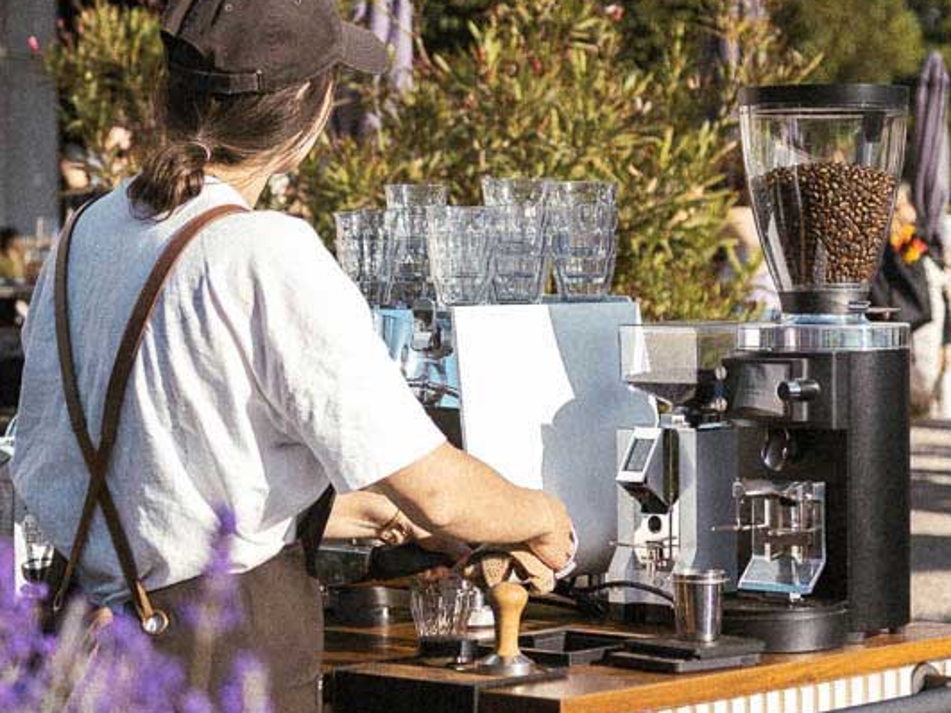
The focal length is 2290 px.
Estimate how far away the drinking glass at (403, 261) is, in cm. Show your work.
Edge pixels: (406, 204), (406, 306)
Actual span ≈ 15.4 cm
Span in the image = 306 - 204 = 102 px
Depth = focal length × actual span / span in the image = 2290 × 15.4 / 102 = 345.7 cm
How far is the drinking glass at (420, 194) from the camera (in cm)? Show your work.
Edge pixels: (384, 196), (448, 195)
Actual span ≈ 9.9 cm
Span in the image = √((448 - 384)² + (196 - 195)²) = 64 px
Depth = focal length × actual span / span in the image = 2290 × 9.9 / 64 = 354.2 cm
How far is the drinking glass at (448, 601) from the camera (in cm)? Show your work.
Edge pixels: (409, 609), (486, 609)
Actual span ≈ 10.2 cm
Span in the image = 486 - 409 = 77 px
Depth = focal length × actual span / span in the image = 2290 × 10.2 / 77 = 303.4 cm
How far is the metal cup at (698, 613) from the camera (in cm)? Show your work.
Edge pixels: (698, 570), (698, 646)
Actual span ≈ 10.1 cm
Span in the image = 646 - 570 = 76 px
Depth = focal length × actual span / span in the image = 2290 × 10.1 / 76 = 304.3 cm
